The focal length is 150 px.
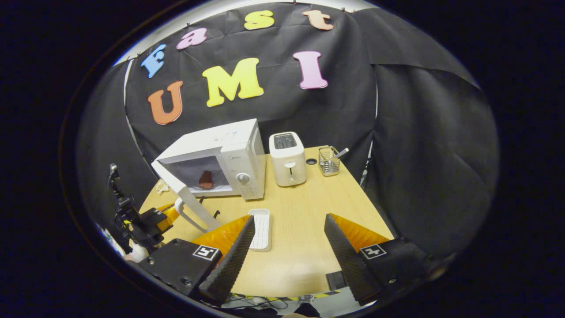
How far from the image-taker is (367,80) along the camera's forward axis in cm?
65.2

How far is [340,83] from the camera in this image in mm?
694

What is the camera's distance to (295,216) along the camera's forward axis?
0.443 m

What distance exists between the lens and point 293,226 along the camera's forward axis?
40.8cm

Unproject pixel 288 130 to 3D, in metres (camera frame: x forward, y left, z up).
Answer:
(0.861, -0.020, 0.228)

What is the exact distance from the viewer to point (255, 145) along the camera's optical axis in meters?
0.502

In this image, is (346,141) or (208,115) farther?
(346,141)

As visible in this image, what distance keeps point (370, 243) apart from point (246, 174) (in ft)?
1.353

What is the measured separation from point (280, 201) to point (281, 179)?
0.102m

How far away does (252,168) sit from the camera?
43.5 centimetres

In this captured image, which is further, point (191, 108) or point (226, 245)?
point (191, 108)

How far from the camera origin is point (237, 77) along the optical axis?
66.5 cm

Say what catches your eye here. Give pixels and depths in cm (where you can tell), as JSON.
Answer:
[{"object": "white smooth-sided toaster", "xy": [288, 164], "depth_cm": 50.9}, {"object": "shiny wire-metal basket", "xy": [329, 161]}, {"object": "microwave", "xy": [220, 152], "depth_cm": 38.7}]

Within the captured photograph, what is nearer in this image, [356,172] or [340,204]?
[340,204]

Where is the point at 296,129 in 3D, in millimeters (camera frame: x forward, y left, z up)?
(862, -70, 232)

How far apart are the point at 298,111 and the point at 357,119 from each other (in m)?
0.407

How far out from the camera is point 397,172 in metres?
0.664

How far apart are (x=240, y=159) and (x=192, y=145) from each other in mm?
237
